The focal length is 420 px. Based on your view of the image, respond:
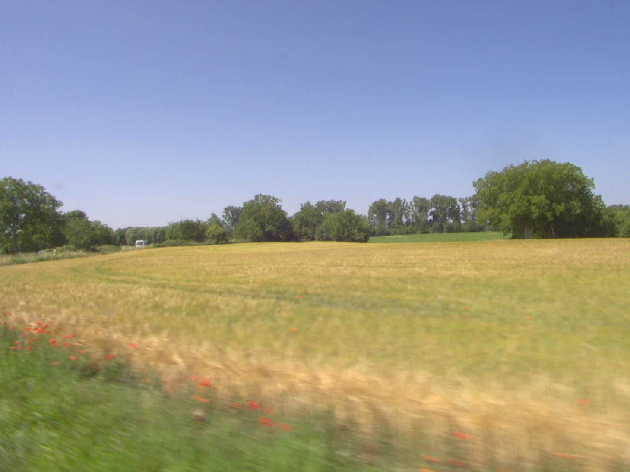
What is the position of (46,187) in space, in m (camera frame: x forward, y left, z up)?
(68.93, 43.01, 7.38)

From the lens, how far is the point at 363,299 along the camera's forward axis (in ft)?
35.7

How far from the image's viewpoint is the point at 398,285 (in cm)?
1344

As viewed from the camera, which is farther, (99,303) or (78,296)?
(78,296)

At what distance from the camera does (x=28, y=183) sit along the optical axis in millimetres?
66977

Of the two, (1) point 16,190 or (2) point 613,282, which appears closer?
(2) point 613,282

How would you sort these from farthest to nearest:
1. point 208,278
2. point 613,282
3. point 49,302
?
point 208,278, point 613,282, point 49,302

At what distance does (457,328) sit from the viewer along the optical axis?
7.37 metres

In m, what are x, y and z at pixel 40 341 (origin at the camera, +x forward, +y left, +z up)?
(6.65, 4.29, -1.59)

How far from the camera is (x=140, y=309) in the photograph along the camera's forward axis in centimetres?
962

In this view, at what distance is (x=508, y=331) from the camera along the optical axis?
23.3 ft

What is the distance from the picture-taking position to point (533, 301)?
10200mm

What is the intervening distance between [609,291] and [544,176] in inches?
2956

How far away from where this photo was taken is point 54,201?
224 feet

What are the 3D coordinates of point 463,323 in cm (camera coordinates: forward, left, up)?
(781, -276, -158)

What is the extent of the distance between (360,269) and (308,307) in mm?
9251

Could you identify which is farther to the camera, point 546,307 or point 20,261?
point 20,261

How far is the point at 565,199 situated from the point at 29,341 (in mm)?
89601

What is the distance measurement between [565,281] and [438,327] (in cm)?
820

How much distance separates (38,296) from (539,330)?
13.2 meters

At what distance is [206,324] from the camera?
25.7ft

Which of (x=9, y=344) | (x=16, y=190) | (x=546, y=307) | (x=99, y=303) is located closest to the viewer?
(x=9, y=344)

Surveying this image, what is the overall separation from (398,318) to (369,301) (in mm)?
1822
